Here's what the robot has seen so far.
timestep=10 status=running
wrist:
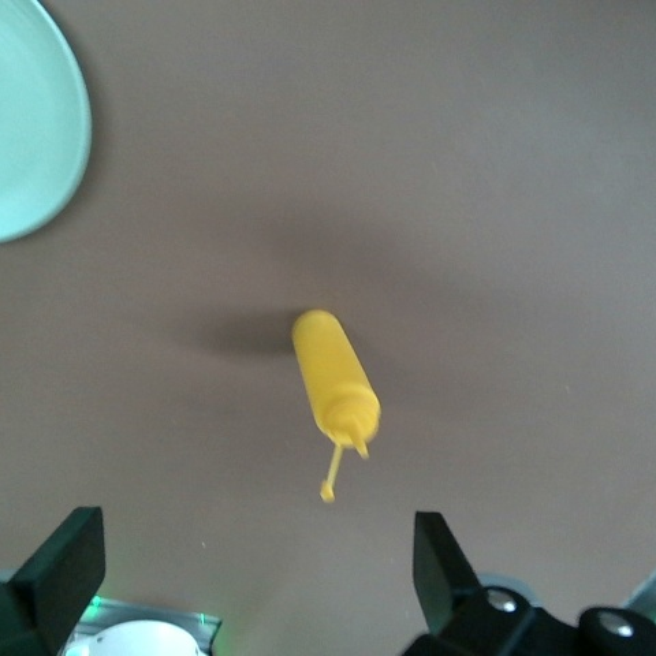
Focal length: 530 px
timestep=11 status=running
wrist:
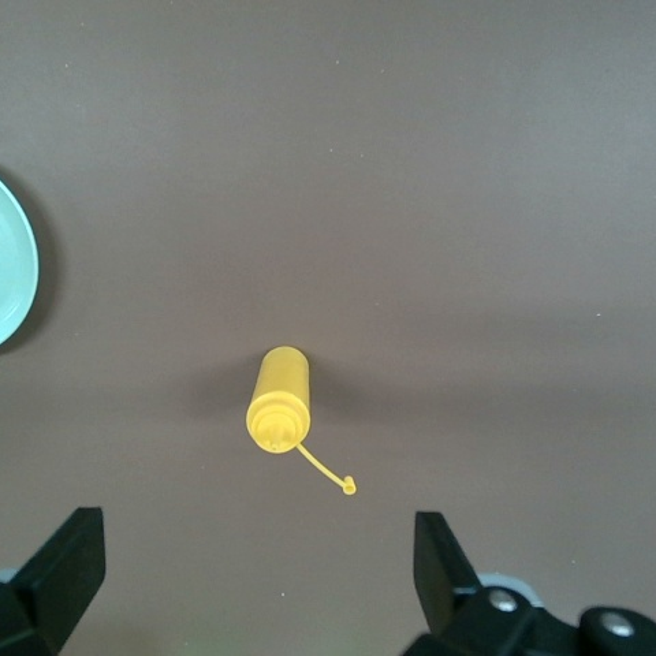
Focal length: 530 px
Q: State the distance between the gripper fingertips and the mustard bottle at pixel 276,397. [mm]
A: 223
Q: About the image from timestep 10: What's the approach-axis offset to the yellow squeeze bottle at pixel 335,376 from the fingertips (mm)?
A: 230
